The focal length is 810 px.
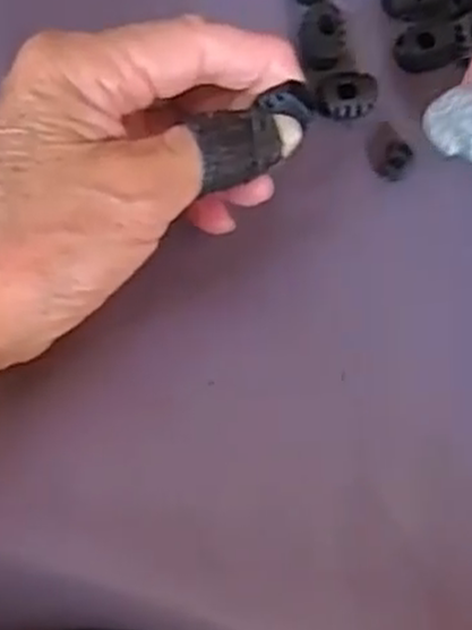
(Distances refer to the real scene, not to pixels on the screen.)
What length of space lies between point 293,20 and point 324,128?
0.04 m

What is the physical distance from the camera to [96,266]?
0.23 metres

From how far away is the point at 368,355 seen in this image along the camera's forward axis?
306 millimetres

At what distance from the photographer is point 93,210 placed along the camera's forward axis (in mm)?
224

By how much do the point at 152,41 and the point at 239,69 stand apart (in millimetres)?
28

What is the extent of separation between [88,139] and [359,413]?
14.0cm

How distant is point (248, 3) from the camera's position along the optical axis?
326 millimetres

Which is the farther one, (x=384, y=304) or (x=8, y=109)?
(x=384, y=304)

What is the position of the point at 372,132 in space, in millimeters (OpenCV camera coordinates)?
(52, -68, 323)

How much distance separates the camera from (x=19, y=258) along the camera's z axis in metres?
0.22

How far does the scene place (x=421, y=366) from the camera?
0.31 metres

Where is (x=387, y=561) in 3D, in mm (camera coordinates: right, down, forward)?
(55, 89, 289)

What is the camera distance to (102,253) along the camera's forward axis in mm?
226

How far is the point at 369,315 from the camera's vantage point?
1.015 feet

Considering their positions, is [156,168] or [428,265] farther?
[428,265]

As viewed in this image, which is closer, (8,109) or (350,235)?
(8,109)

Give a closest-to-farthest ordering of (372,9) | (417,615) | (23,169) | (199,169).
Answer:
(23,169), (199,169), (417,615), (372,9)

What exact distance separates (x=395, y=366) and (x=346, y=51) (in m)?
0.12

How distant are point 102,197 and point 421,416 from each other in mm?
147

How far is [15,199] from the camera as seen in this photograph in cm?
21.6

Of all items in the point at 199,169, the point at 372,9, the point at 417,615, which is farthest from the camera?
the point at 372,9

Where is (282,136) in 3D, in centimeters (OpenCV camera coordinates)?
(1.4, -5.3, 25.7)
